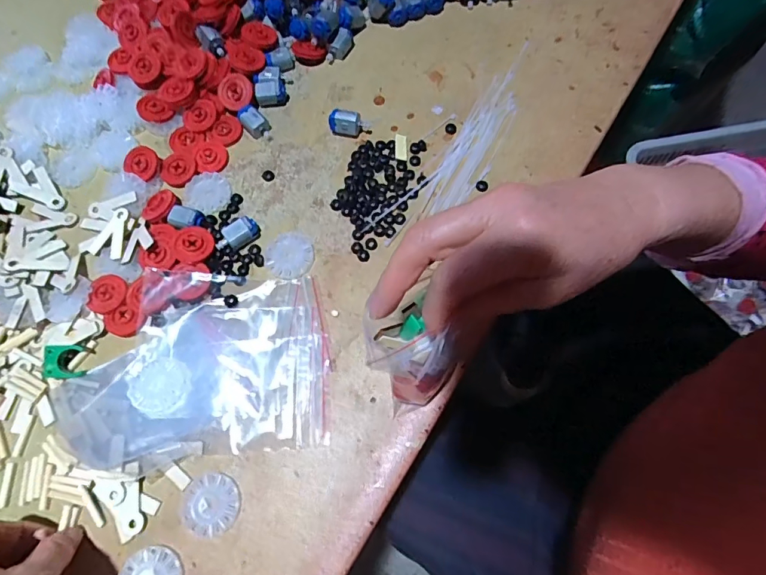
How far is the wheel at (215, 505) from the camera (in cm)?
31.0
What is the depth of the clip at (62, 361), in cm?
34.6
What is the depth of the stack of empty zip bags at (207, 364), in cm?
34.1
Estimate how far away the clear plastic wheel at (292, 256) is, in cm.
37.2
